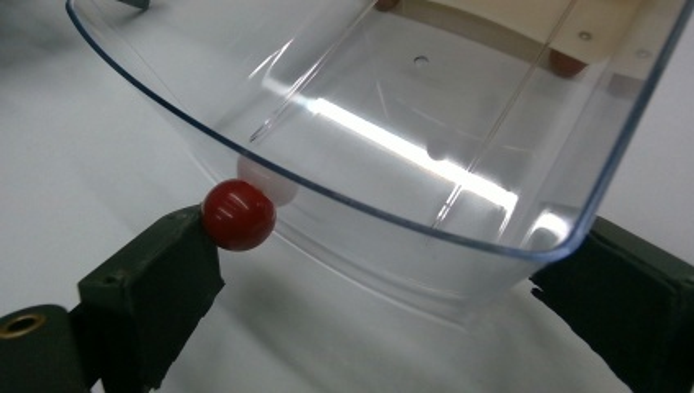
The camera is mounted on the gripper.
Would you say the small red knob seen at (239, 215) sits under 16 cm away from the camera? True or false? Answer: True.
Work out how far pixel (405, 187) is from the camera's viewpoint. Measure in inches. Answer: 5.0 in.
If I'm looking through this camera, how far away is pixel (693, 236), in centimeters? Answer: 11.2 cm.
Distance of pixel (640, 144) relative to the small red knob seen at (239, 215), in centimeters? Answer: 14.7 cm.
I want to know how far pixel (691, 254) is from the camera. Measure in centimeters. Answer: 10.9 cm.
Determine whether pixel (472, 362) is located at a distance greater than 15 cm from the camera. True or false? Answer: False.
